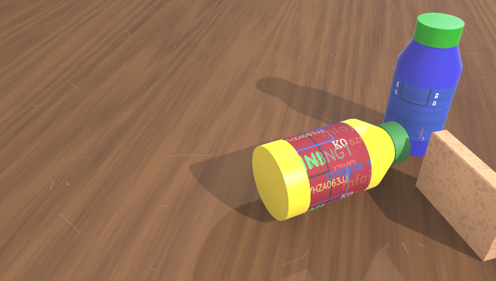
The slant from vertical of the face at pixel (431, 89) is 2°.
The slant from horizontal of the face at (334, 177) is 64°.
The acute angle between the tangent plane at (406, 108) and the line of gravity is 0°.
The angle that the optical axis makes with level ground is 37°.
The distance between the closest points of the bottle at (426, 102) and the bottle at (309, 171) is 0.7 inches.
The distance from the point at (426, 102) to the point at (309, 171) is 4.4 inches.
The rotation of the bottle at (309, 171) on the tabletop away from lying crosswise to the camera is 26°.
